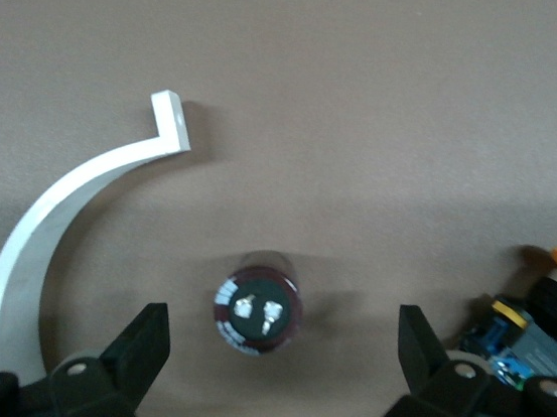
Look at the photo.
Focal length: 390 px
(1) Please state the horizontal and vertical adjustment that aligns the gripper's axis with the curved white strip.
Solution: Left 10.4 cm / up 1.8 cm
